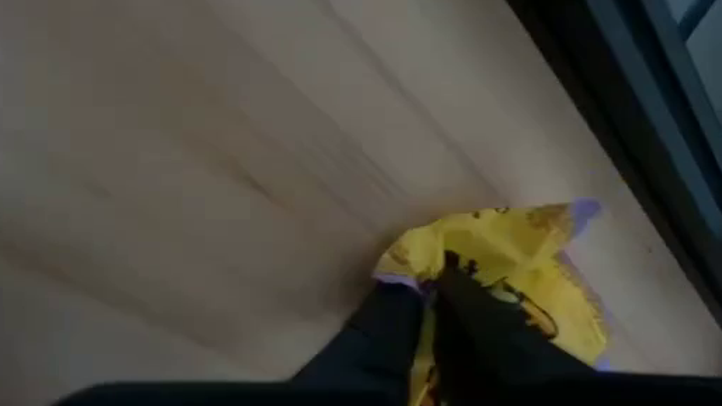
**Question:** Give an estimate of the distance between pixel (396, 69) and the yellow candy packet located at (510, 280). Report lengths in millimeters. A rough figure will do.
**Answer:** 54 millimetres

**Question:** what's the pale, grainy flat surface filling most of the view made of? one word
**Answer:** wood

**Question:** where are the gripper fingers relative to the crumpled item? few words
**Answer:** right up against it

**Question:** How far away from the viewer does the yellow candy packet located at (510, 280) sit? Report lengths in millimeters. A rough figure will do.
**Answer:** 104 millimetres

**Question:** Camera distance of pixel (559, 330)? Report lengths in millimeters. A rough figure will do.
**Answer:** 109 millimetres

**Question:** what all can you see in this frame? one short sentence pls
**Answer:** A crumpled yellow item with purple edges, dark gripper fingers, a pale wood surface and a dark bar-like edge.

